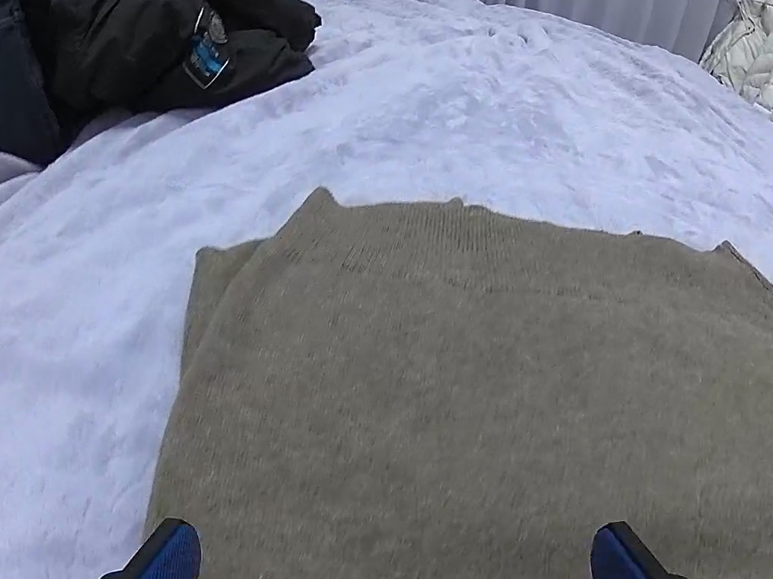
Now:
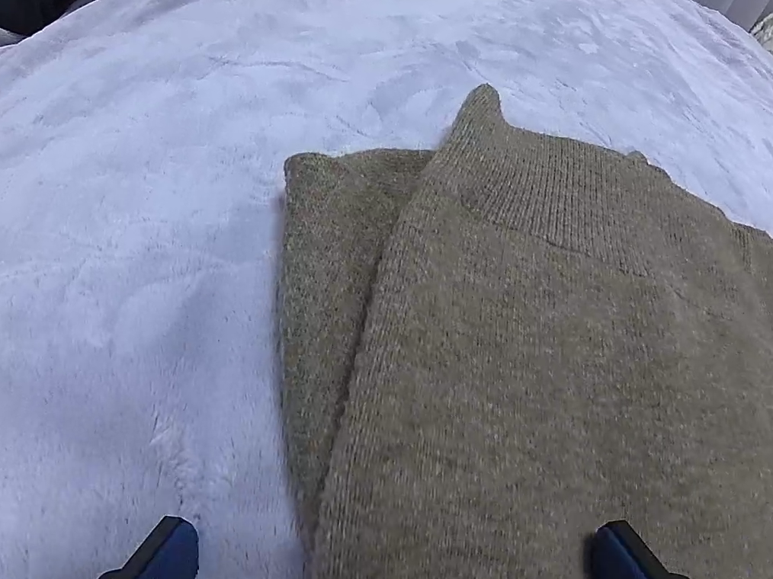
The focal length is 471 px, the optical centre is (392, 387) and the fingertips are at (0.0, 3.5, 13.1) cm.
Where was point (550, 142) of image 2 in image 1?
[371, 209]
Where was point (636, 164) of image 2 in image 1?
[447, 208]
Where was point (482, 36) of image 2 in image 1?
[360, 136]
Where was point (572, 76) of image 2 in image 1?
[428, 151]
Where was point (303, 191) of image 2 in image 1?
[201, 272]
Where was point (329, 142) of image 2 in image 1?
[233, 236]
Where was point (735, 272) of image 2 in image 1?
[560, 265]
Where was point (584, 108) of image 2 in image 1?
[429, 174]
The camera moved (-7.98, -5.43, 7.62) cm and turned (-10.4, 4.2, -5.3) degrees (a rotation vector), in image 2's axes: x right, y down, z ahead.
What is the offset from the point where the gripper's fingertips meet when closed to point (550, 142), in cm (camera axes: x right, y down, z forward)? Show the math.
Match in image 1: (371, 209)
Lens distortion: too large to triangulate
Depth by eye ≈ 16.1 cm
Right of the camera ≈ 6.3 cm
Down from the camera ≈ -9.8 cm
From the fingertips = (right, down, depth) - fingertips = (6.3, -9.8, 16.1) - (0.0, 3.5, 13.1) = (6.3, -13.3, 3.0) cm
Between the fingers? no
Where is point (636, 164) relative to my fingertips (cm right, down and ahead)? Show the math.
Match in image 1: (447, 208)
Lens distortion: too large to triangulate
Depth by eye ≈ 16.9 cm
Right of the camera ≈ 10.7 cm
Down from the camera ≈ -9.8 cm
From the fingertips = (right, down, depth) - fingertips = (10.7, -9.8, 16.9) - (0.0, 3.5, 13.1) = (10.7, -13.3, 3.8) cm
Between the fingers? no
